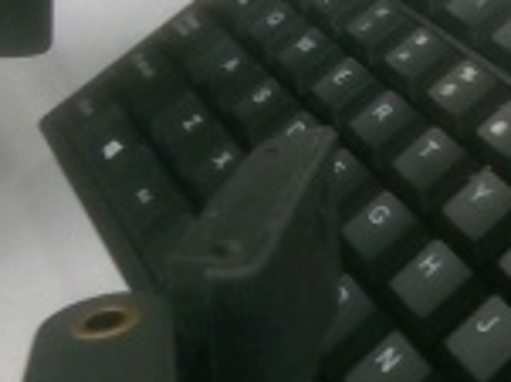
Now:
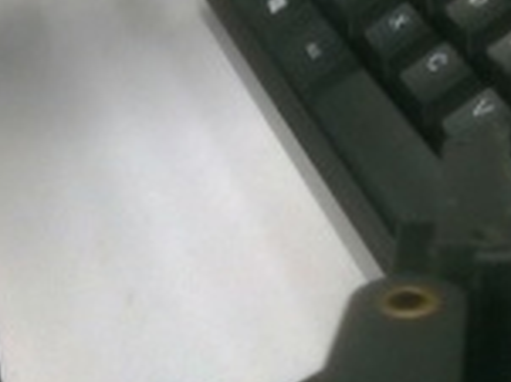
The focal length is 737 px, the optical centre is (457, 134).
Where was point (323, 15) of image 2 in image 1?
[157, 157]
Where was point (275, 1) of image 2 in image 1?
[111, 147]
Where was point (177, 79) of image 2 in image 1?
[28, 228]
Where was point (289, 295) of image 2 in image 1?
out of view
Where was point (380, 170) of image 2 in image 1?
hidden
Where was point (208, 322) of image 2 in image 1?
out of view
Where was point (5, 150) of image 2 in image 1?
out of view
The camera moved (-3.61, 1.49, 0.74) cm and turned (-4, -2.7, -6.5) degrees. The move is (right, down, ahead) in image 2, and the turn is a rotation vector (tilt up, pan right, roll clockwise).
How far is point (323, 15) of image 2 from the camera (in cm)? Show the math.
In image 1: (157, 157)
Lens distortion: small
Corrected for the turn = (157, 157) rotated by (4, 2.7, 6.5) degrees = (198, 74)
Parallax in x = 198 - 323 = -125 px
Pixels from centre = 198 - 457 = -259 px
Depth = (focal length · move right - pixels from centre · move ahead) / parallax = (737 · (-3.61) - (-259) · 0.74) / (-125) = (-2660.57 - (-191.66)) / (-125) = -2468.91 / (-125) = 19.8 cm
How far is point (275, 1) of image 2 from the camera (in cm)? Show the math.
In image 1: (111, 147)
Lens distortion: small
Corrected for the turn = (111, 147) rotated by (4, 2.7, 6.5) degrees = (155, 59)
Parallax in x = 155 - 275 = -120 px
Pixels from centre = 155 - 457 = -302 px
Depth = (focal length · move right - pixels from centre · move ahead) / parallax = (737 · (-3.61) - (-302) · 0.74) / (-120) = (-2660.57 - (-223.48)) / (-120) = -2437.09 / (-120) = 20.3 cm
